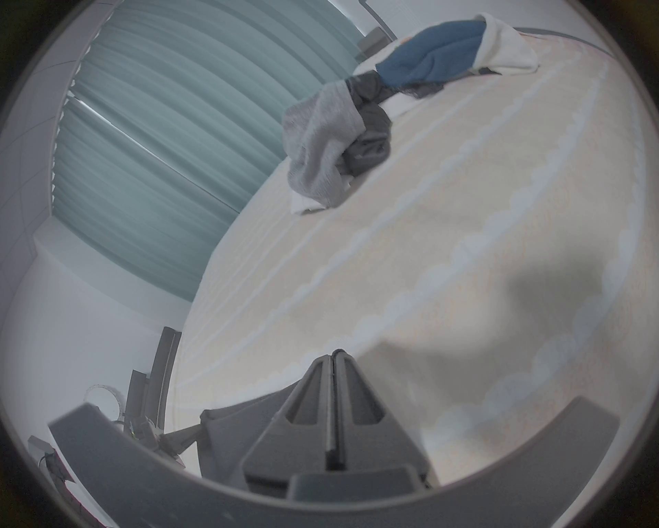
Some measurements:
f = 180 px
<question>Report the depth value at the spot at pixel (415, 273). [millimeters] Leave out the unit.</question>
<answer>114</answer>
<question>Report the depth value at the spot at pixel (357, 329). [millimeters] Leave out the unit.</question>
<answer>125</answer>
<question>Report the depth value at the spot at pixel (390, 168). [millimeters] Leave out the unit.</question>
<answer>187</answer>
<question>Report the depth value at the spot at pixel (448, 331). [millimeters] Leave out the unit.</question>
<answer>84</answer>
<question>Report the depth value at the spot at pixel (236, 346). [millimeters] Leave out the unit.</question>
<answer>247</answer>
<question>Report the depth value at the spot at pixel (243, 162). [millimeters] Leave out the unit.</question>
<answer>1165</answer>
